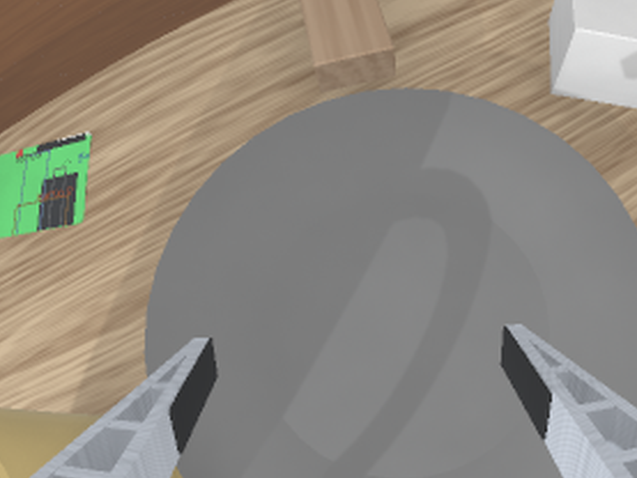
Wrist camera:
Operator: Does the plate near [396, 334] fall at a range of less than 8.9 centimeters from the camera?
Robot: no
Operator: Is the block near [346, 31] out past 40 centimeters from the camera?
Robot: no
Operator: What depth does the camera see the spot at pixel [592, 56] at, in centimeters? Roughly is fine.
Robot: ~19 centimeters
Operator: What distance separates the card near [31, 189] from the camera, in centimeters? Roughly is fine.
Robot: ~26 centimeters
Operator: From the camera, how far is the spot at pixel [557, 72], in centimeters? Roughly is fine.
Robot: ~21 centimeters
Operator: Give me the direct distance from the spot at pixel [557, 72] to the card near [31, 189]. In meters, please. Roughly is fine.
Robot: ~0.28 meters
